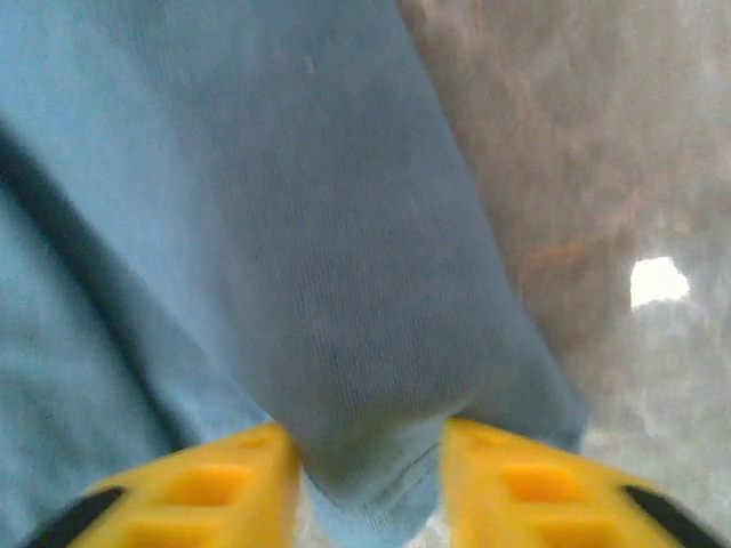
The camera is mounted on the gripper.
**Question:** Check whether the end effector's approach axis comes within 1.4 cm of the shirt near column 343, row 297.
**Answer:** no

